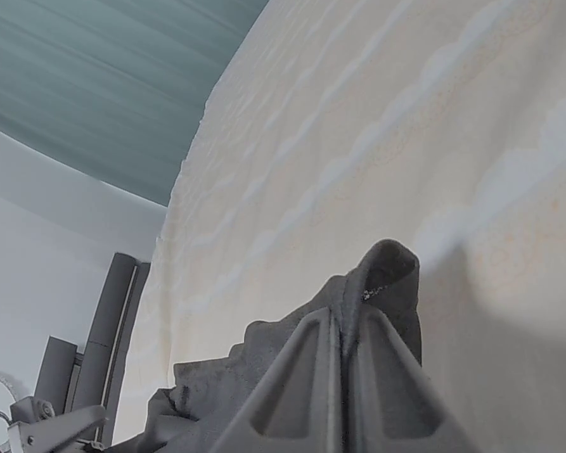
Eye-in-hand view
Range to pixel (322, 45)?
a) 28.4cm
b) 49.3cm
a)
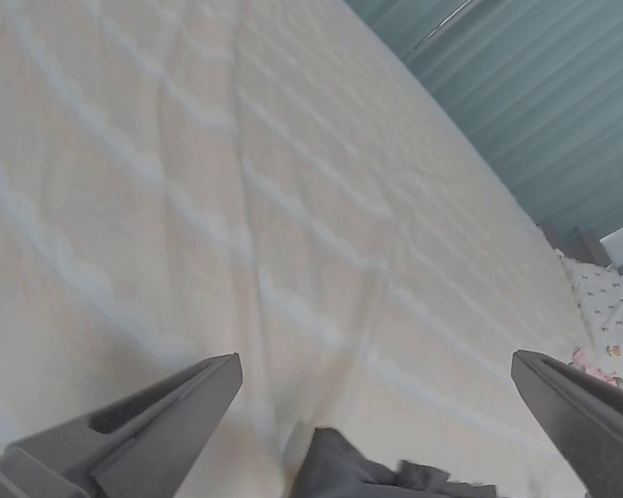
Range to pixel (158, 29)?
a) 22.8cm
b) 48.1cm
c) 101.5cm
a)
